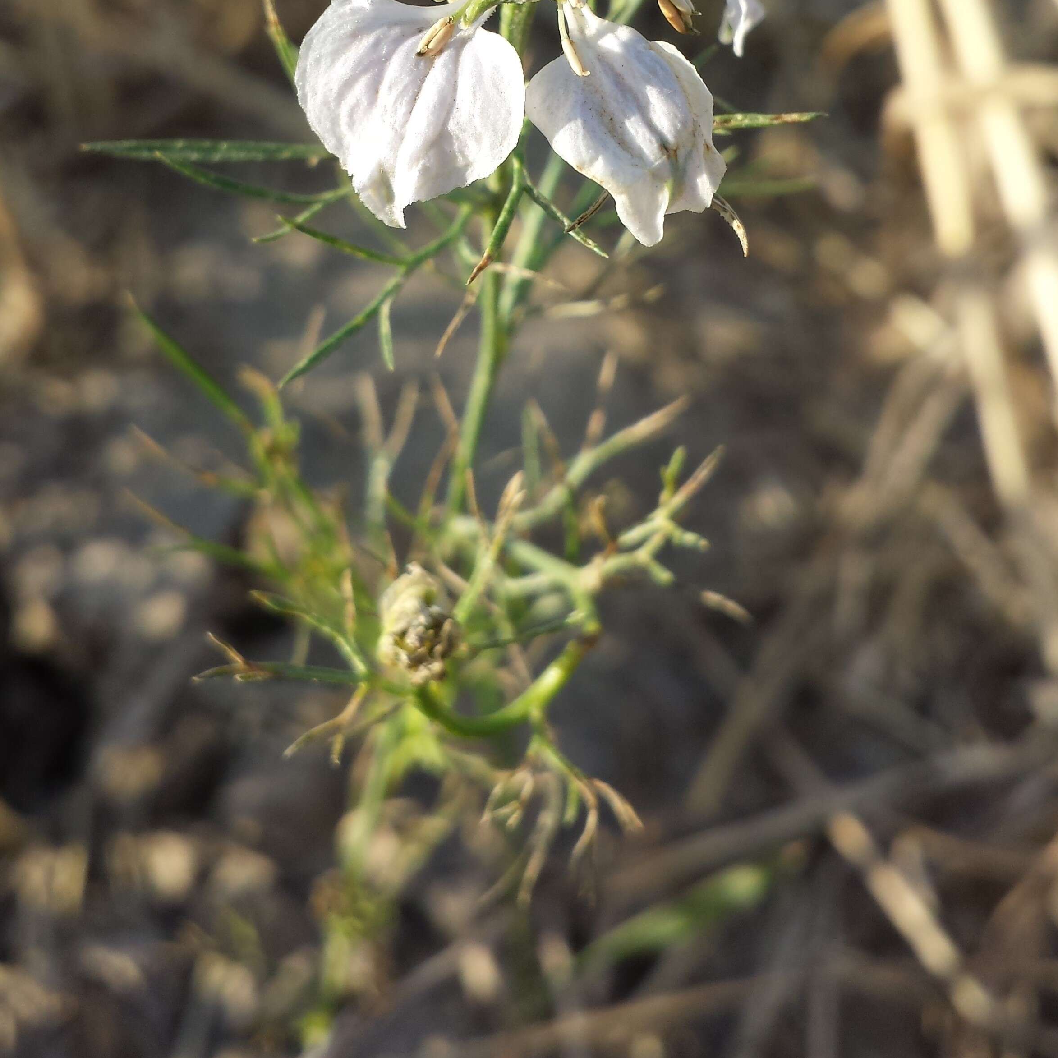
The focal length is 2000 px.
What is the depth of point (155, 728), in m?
0.202
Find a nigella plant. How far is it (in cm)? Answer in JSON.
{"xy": [503, 204], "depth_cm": 12.3}
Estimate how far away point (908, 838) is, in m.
0.202
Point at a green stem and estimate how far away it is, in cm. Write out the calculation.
Position in the image: (477, 392)
Edges: (455, 511), (494, 278)
Size in pixels = √((494 - 455)² + (511 - 278)²) = 236 px
Real size ≈ 1.6 cm
Distance from the camera = focal length × real size / size in pixels = 2000 × 1.6 / 236 = 13.6 cm
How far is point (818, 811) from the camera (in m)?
0.203
